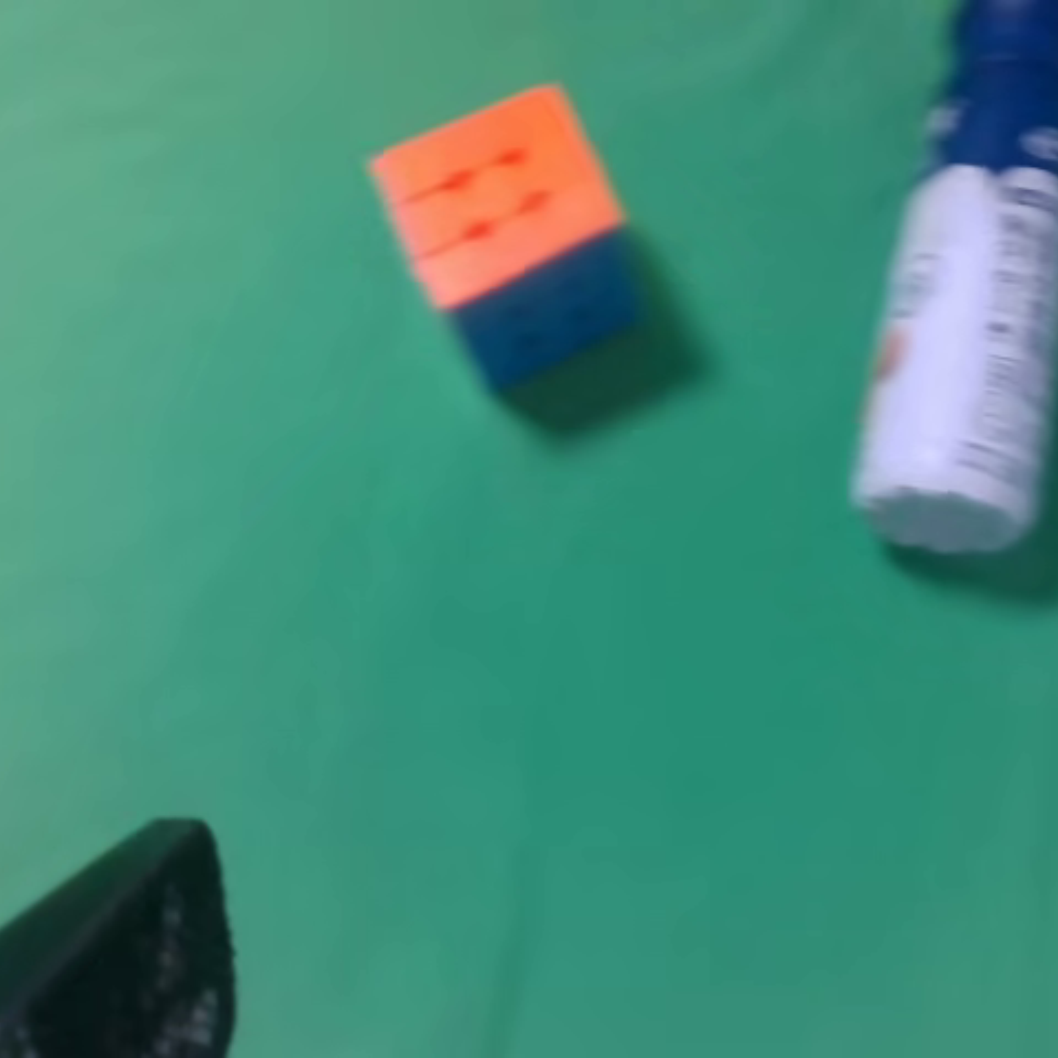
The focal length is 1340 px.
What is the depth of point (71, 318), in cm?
43.6
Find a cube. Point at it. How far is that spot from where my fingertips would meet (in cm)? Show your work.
Where the fingertips would meet: pixel (697, 866), depth ≈ 12.0 cm
Cube: pixel (501, 203), depth ≈ 37.3 cm
Forward = object depth - fingertip depth = 37.3 - 12.0 = 25.3 cm
Right of the fingertips ≈ -4.9 cm
Down from the fingertips ≈ -12.1 cm
Distance = √(forward² + right² + down²) = √(25.3² + (-4.9)² + (-12.1)²) = 28.5 cm
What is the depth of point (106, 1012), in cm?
9.6
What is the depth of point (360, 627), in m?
0.393
